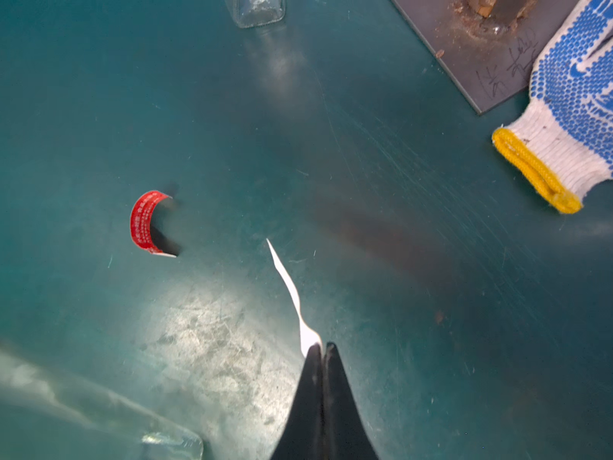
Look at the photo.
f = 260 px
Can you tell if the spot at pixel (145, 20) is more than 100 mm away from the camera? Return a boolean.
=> True
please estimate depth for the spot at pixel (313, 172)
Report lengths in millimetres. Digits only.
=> 221
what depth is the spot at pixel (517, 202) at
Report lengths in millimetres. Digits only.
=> 193
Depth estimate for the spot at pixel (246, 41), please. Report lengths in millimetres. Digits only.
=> 253
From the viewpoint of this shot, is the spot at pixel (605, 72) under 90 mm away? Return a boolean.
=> False
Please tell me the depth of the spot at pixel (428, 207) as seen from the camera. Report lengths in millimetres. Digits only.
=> 203
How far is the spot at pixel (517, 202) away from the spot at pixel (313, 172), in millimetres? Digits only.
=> 163
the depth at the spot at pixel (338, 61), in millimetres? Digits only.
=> 235
